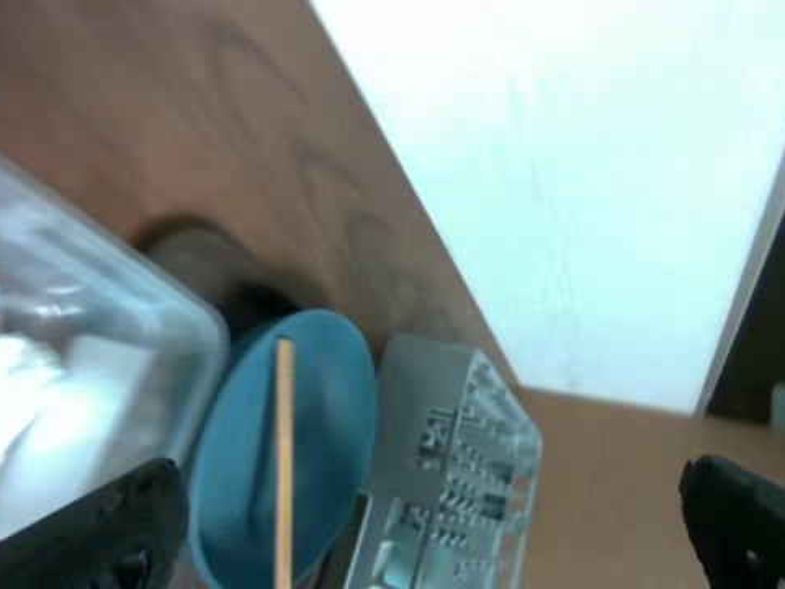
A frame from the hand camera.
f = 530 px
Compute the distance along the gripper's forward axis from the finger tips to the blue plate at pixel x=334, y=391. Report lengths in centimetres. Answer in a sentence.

Moving straight along its axis, the tool tip reaches the level of the blue plate at pixel x=334, y=391 after 30.4 cm.

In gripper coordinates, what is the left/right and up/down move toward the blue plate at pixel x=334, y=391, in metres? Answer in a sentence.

Aligning the claw with the blue plate at pixel x=334, y=391 in the gripper frame takes 0.083 m left and 0.204 m down.

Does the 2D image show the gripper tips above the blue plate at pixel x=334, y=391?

No.

